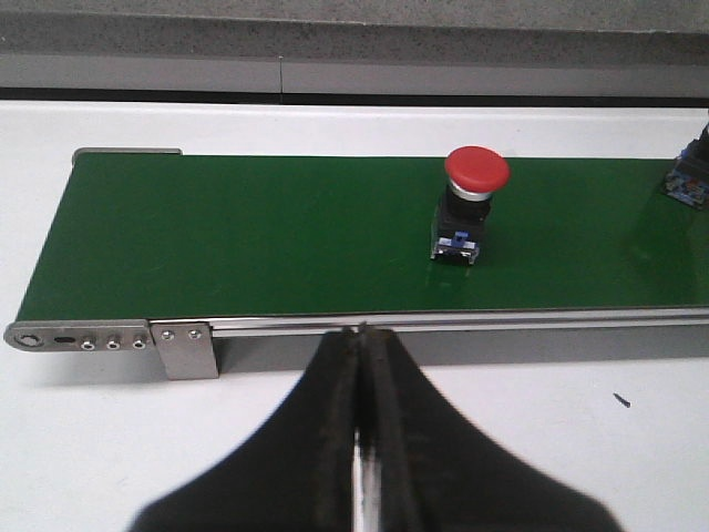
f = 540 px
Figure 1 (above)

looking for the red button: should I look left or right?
Right
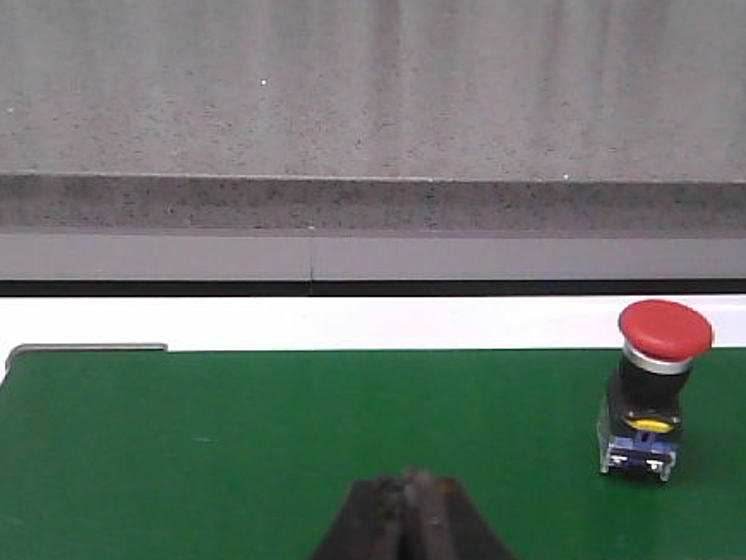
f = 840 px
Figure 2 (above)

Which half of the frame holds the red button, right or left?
Right
